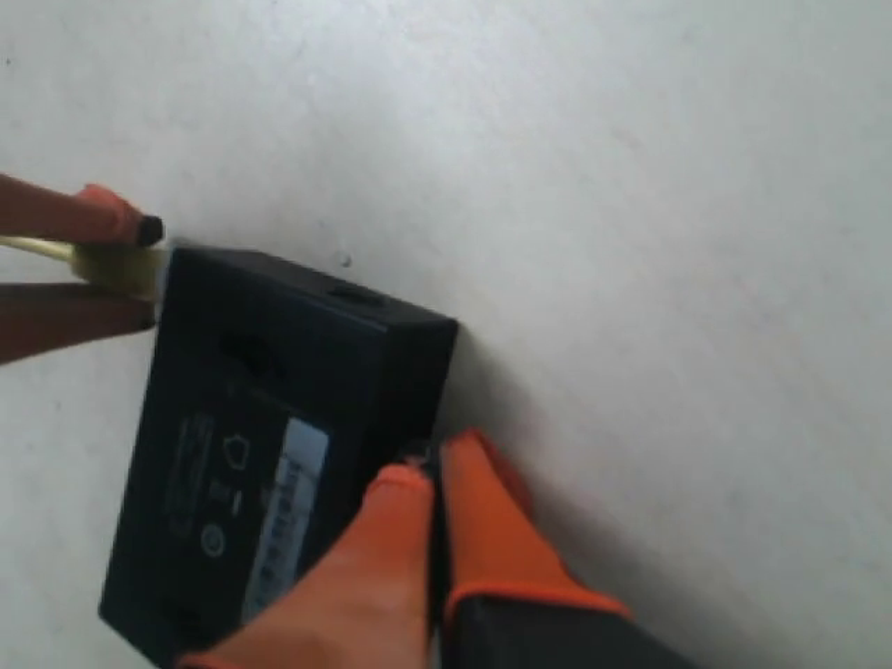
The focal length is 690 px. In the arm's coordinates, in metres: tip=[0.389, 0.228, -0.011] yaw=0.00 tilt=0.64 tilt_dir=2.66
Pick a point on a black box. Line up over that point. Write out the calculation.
Black box: at (296, 377)
Going straight down, the gripper lands at: (446, 483)
Error right in the picture ~ -0.015 m
Error up in the picture ~ 0.020 m
Picture right, in the arm's axes = (cos(yaw), sin(yaw)) = (cos(0.00), sin(0.00)) = (1.000, 0.000)
Picture up, in the arm's axes = (-sin(yaw), cos(yaw)) = (0.000, 1.000)
Move = error right * picture right + error up * picture up = -0.015 * (1.000, 0.000) + 0.020 * (0.000, 1.000) = (-0.015, 0.020) m
Target = tip + move = (0.389, 0.228) + (-0.015, 0.020) = (0.374, 0.248) m
Distance to move = sqrt((-0.015)**2 + 0.020**2) = 0.025 m
Lined up before the move (within 0.02 m)? 0.025 >= 0.02, so no
